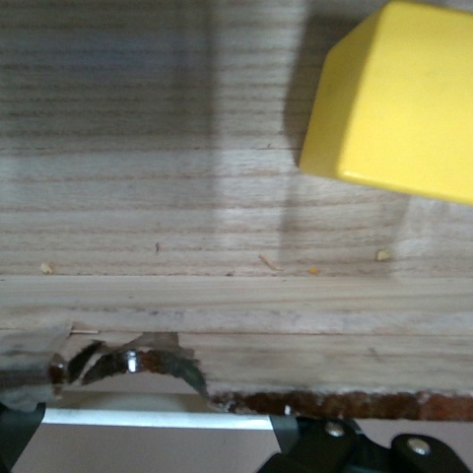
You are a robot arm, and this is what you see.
Sideways and up-down adjustment to point the claw at the yellow block?

77 mm right, 103 mm up

